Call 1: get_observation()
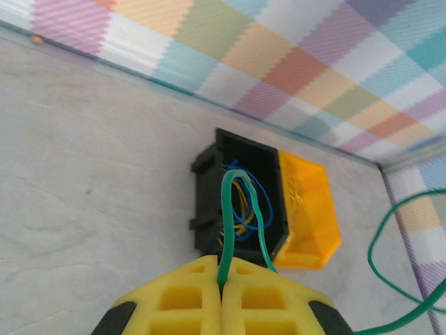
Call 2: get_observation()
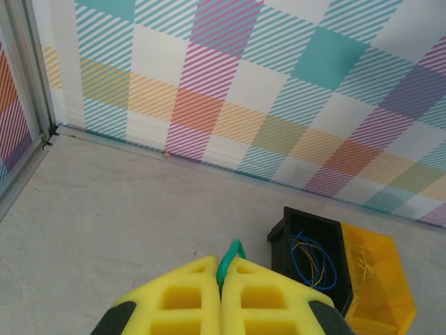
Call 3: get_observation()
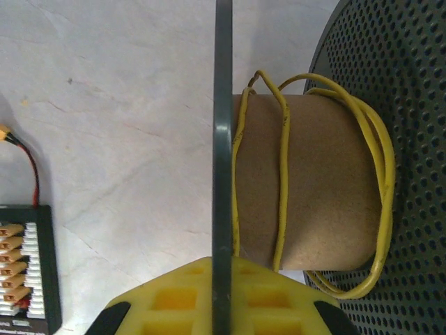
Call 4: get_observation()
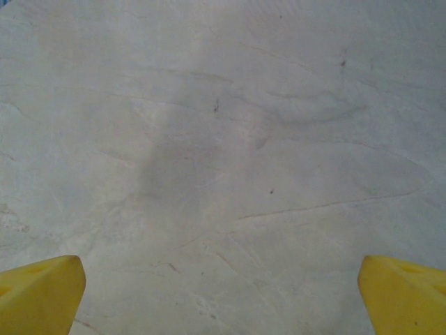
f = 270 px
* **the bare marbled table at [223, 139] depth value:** 17.0 centimetres
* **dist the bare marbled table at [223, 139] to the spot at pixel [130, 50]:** 12.1 centimetres
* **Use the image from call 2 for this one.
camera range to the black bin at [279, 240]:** 51.4 centimetres
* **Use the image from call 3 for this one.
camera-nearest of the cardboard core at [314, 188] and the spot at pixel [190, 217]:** the cardboard core at [314, 188]
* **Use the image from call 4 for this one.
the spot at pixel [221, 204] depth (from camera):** 14.5 centimetres
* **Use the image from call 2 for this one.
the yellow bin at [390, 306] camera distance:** 49.7 centimetres
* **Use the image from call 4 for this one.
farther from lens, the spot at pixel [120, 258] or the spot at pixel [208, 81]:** the spot at pixel [208, 81]
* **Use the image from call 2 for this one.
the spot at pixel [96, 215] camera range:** 47.6 centimetres
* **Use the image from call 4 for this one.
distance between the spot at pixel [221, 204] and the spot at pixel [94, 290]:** 7.1 centimetres
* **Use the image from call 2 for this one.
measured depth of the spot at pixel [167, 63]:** 46.4 centimetres
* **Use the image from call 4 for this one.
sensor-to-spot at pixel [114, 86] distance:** 19.6 centimetres
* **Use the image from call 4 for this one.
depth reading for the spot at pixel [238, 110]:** 18.5 centimetres
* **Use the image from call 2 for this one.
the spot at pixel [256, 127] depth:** 55.3 centimetres
